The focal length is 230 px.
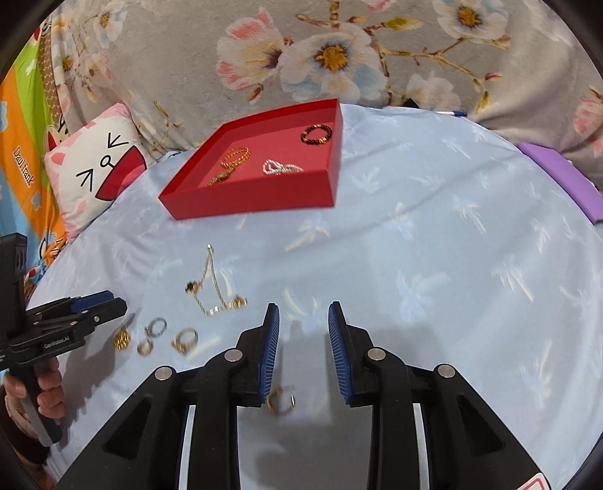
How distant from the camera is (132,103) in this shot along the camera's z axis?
18.42 inches

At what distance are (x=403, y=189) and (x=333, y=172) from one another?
8.4 cm

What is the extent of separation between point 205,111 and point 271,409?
642mm

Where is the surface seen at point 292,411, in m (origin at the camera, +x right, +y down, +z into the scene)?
(-0.006, 0.094, 0.117)

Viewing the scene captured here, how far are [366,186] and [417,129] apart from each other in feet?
0.56

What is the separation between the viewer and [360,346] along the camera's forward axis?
8.6 cm

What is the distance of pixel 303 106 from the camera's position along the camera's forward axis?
0.36 meters

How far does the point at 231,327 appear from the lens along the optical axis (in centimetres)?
16.8

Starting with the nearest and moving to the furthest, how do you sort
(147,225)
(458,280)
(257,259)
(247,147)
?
1. (458,280)
2. (257,259)
3. (147,225)
4. (247,147)

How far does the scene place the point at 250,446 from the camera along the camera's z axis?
0.335 ft

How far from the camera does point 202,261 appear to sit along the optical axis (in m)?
0.23

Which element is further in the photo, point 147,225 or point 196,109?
point 196,109

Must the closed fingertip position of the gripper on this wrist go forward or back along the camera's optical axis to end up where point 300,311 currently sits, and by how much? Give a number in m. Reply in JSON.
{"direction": "forward", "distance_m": 0.039}

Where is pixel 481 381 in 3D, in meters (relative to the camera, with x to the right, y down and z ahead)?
(0.111, 0.080, 0.097)

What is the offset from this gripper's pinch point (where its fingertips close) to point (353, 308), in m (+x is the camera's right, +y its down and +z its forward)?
(0.035, 0.003, 0.032)

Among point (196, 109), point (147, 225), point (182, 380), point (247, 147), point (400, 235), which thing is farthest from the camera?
point (196, 109)

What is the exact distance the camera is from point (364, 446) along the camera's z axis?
0.09m

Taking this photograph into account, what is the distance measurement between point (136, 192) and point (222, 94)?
1.072 ft

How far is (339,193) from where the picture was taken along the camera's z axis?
0.26 m

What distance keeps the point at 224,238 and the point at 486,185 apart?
1.086 feet

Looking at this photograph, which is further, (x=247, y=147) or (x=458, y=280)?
(x=247, y=147)

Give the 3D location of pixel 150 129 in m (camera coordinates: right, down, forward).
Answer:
(-0.479, -0.391, 0.541)

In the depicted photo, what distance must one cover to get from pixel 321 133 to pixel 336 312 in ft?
1.13

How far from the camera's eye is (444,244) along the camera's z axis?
180 mm

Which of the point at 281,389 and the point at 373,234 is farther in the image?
the point at 373,234

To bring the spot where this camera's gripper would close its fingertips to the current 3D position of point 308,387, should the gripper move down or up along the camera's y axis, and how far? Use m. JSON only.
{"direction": "down", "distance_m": 0.046}

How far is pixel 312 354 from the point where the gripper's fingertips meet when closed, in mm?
33
